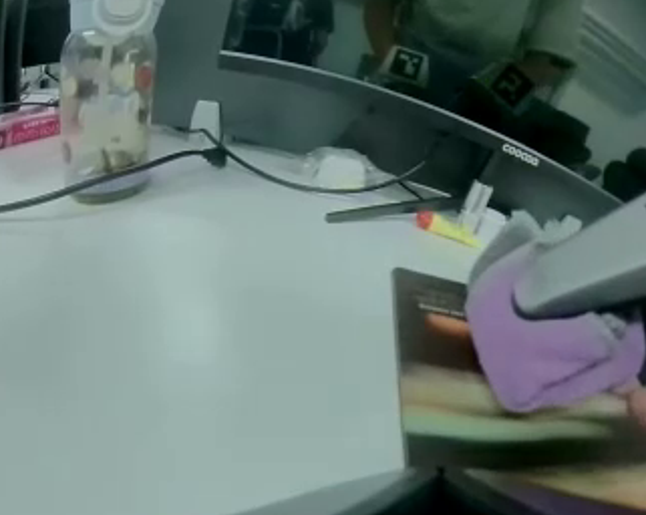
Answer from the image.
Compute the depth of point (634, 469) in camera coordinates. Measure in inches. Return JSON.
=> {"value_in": 3.2}
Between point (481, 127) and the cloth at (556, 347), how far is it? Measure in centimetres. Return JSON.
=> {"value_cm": 25.5}
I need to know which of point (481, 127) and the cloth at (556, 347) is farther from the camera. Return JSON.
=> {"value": "point (481, 127)"}
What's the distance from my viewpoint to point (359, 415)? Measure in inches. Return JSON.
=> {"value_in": 4.7}
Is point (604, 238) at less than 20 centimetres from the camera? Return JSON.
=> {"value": true}
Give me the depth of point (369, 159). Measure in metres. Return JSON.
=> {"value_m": 0.391}
